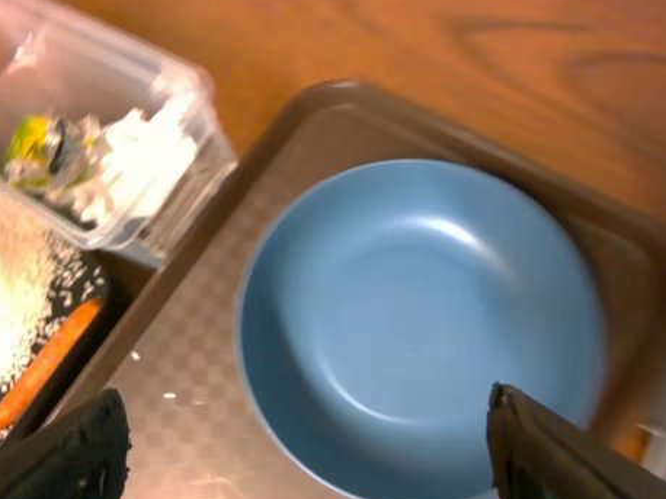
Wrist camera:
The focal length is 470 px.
For the blue plate @ (x=419, y=298), the stationary target, which direction must the tray @ (x=208, y=466) be moved horizontally in the image?
Answer:
right
Relative to where the blue plate @ (x=419, y=298) is in the frame, is the tray @ (x=208, y=466) up or down?
Answer:
down
do the fingertips overshoot the blue plate @ (x=419, y=298) when the gripper goes 300 millimeters forward? Return a boolean.
Answer:
True
